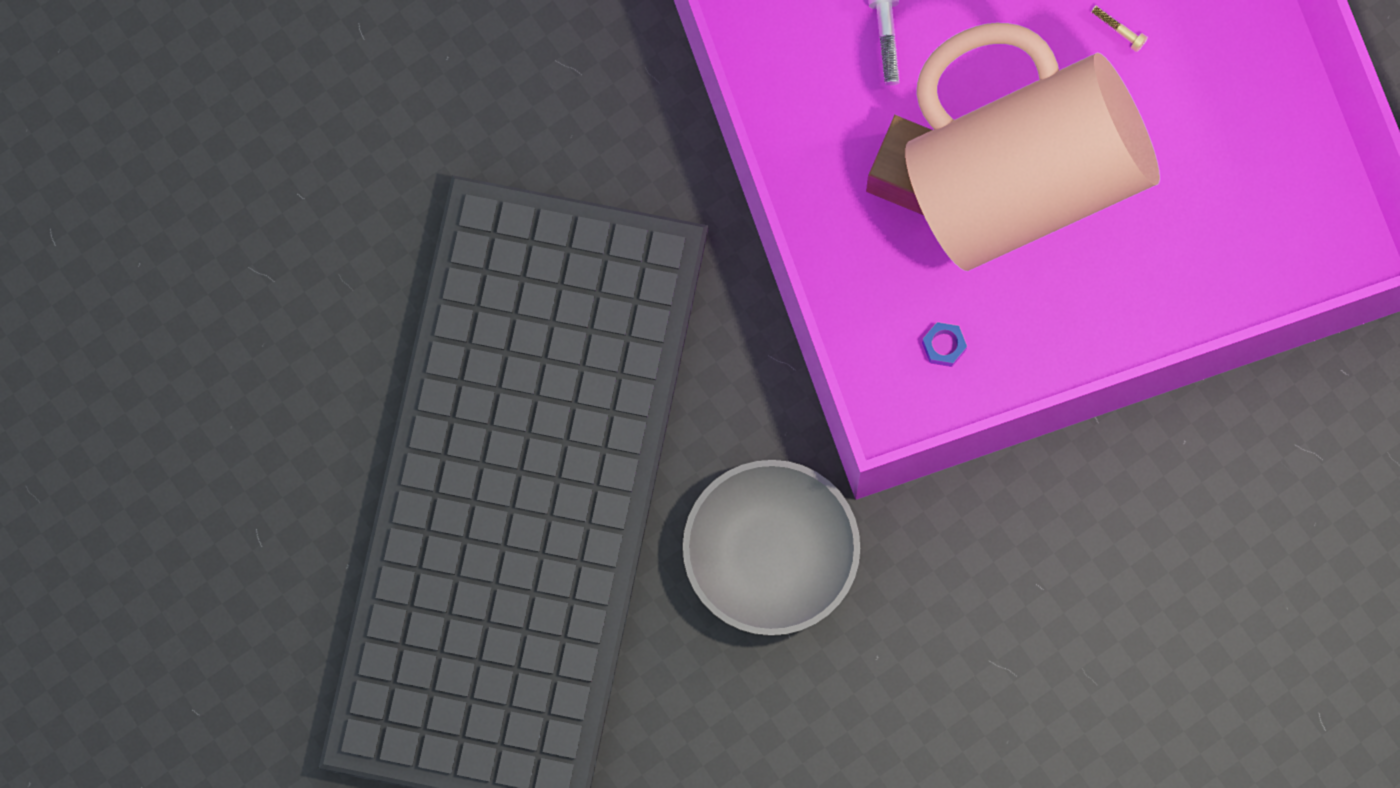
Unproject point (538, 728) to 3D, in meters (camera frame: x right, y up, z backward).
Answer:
(-0.078, -0.161, -1.816)

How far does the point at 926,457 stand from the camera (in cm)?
180.6

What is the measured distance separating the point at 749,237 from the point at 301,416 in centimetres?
23.9

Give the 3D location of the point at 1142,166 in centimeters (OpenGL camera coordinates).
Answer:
(20.8, 10.7, -177.5)

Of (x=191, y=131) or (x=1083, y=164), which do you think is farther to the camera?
(x=191, y=131)

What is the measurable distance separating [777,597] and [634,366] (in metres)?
0.133

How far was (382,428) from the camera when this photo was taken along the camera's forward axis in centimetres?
186.4

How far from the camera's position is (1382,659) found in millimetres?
1836

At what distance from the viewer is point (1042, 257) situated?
6.152ft

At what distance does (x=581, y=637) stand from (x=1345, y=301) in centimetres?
40.0

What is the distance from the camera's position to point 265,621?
1.845 metres

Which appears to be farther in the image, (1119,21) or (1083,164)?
(1119,21)

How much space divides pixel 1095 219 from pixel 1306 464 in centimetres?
16.0

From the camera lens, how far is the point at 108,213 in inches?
74.31

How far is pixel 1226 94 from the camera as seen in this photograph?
189.1 cm

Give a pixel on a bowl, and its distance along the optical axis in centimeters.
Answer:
(771, 547), 184.6 centimeters

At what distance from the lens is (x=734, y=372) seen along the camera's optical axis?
1868 millimetres
